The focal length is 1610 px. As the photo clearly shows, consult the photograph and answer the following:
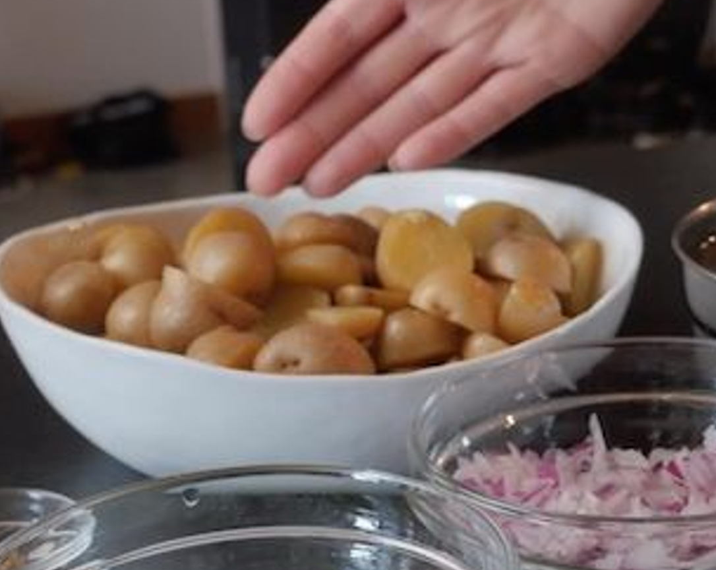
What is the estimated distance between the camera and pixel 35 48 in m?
2.89

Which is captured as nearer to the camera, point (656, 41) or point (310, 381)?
point (310, 381)

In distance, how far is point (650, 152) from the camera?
3.45 feet

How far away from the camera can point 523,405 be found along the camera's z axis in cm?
60

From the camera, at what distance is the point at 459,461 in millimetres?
573

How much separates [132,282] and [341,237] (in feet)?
0.31

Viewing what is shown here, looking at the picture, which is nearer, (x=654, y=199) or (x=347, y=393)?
(x=347, y=393)

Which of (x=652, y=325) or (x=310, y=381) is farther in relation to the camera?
(x=652, y=325)

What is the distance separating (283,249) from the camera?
28.0 inches

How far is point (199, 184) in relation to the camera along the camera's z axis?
280 centimetres

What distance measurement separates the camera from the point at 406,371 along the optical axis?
62 centimetres

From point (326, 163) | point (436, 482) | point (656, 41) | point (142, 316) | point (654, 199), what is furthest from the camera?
point (656, 41)

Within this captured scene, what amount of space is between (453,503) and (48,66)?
255 cm

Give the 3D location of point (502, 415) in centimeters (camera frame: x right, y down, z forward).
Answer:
(5, 5, 60)

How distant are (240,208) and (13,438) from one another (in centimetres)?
17

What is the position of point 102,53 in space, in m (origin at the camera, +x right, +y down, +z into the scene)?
(-0.47, -0.43, 2.95)

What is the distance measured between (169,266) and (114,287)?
26mm

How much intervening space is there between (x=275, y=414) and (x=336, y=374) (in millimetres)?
31

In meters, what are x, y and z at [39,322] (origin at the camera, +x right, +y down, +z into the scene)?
(-0.13, 0.01, 0.63)

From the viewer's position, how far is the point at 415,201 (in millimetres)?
821

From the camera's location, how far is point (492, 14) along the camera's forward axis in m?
0.85

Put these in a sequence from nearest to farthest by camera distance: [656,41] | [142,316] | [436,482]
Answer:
[436,482], [142,316], [656,41]

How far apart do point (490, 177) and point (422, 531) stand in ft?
1.08
